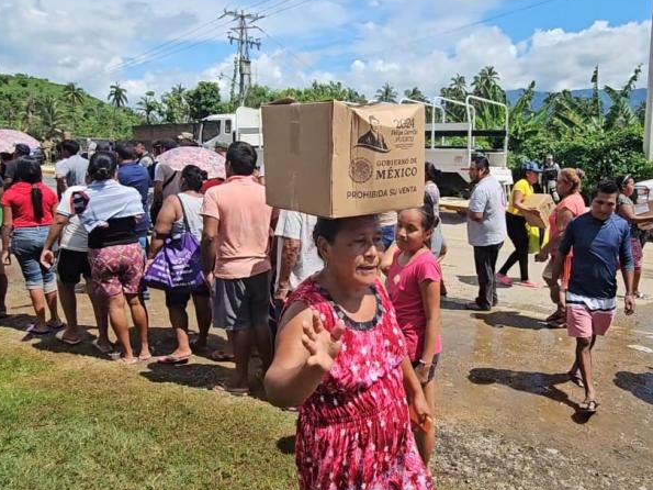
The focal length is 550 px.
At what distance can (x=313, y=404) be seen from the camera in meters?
1.77

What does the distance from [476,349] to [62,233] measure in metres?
3.86

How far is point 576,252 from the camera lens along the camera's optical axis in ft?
13.2

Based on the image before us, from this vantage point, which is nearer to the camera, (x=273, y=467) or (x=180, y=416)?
(x=273, y=467)

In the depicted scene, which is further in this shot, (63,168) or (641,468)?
(63,168)

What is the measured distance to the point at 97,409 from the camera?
3.92 m

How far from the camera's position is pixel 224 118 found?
19.5 metres

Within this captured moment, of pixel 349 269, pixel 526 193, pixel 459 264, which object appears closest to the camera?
pixel 349 269

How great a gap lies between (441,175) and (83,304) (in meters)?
10.3

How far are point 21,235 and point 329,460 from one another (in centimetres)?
474

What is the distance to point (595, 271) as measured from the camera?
3886 millimetres

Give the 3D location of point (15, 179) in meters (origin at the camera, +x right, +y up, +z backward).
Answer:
(-2.87, 0.61, -5.60)

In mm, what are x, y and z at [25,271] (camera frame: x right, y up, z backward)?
(-2811, -253, -5650)

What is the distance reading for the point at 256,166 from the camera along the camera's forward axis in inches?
172

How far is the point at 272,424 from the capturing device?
145 inches

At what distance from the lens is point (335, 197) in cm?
170

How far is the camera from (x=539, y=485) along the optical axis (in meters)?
3.01

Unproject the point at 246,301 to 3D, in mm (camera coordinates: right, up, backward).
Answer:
(-570, -411, -4146)

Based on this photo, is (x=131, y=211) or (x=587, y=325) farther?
(x=131, y=211)

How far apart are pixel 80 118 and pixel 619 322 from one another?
86618 mm

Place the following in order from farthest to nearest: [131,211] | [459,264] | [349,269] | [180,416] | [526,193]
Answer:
[459,264], [526,193], [131,211], [180,416], [349,269]

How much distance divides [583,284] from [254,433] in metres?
2.56

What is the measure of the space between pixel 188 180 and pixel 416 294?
8.39 feet
